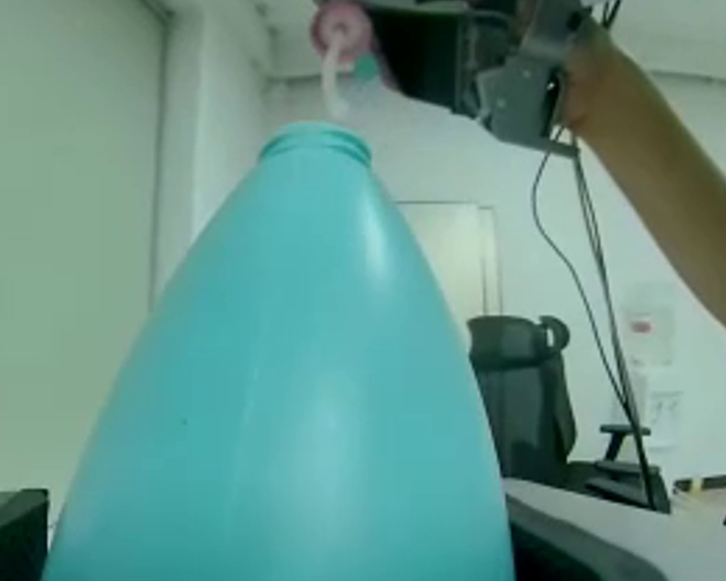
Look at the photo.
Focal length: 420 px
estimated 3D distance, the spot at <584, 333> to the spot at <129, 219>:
8 feet
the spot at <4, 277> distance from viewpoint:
3 feet
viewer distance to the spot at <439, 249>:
8 feet
